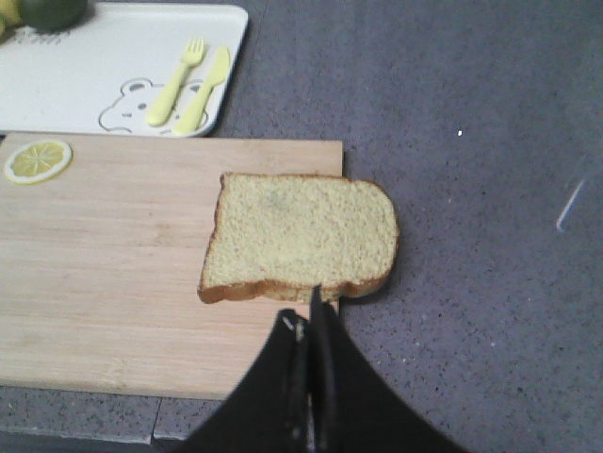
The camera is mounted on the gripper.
With respect to the bread, the yellow lemon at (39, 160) is positioned to the left in the frame.
In image terms, the vertical direction the yellow lemon must move to reach the bread is down.
